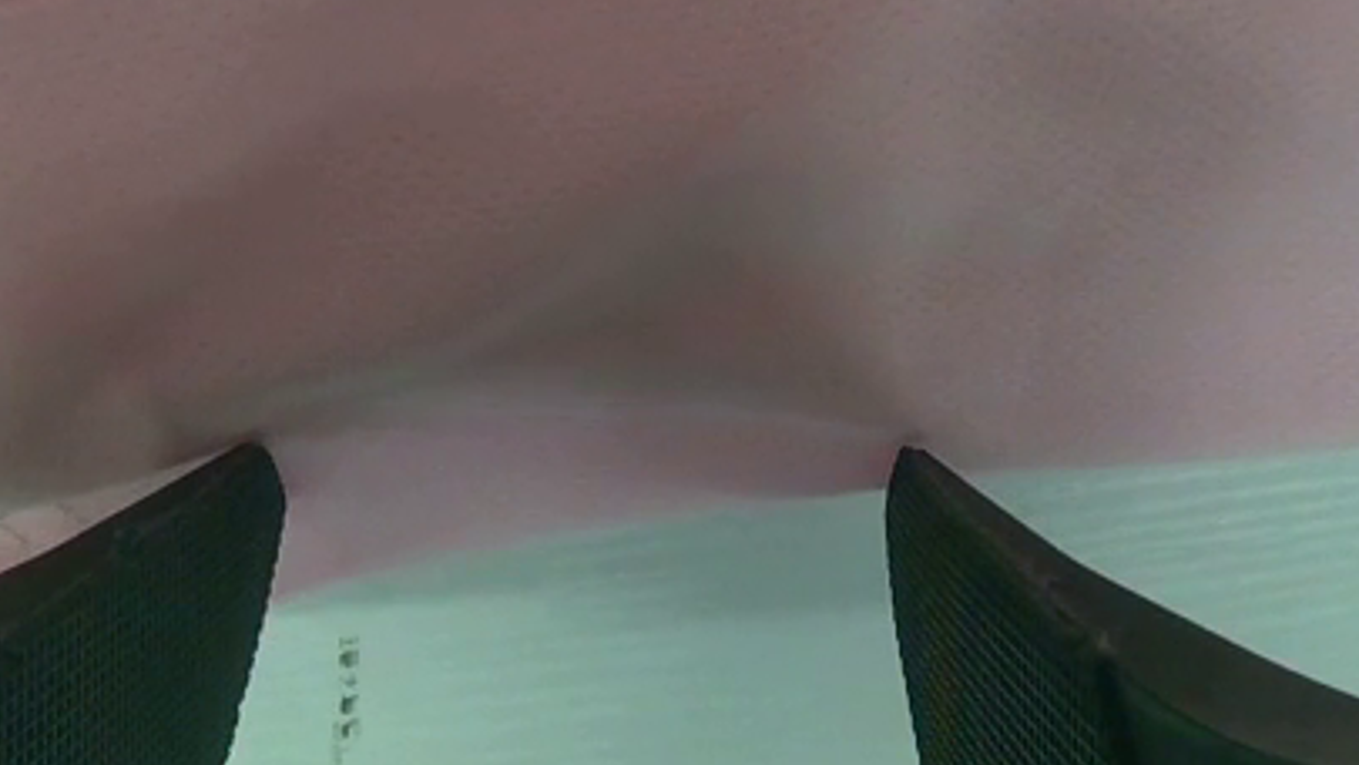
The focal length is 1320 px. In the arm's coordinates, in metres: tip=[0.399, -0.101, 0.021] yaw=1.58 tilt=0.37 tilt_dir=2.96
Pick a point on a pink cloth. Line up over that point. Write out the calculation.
Pink cloth: at (541, 15)
Going straight down, the gripper lands at: (572, 433)
Gap right in the image ≈ -0.002 m
Gap up in the image ≈ 0.051 m
Image right, in the arm's axes = (cos(yaw), sin(yaw)) = (cos(1.58), sin(1.58)) = (-0.009, 1.000)
Image up, in the arm's axes = (-sin(yaw), cos(yaw)) = (-1.000, -0.009)
Move = gap right × image right + gap up × image up = -0.002 × (-0.009, 1.000) + 0.051 × (-1.000, -0.009) = (-0.051, -0.002) m
Target = tip + move = (0.399, -0.101) + (-0.051, -0.002) = (0.348, -0.103) m
Length of the move = √((-0.051)² + (-0.002)²) = 0.051 m
Lined up to begin with (within 0.02 m)? 0.051 ≥ 0.02, so no
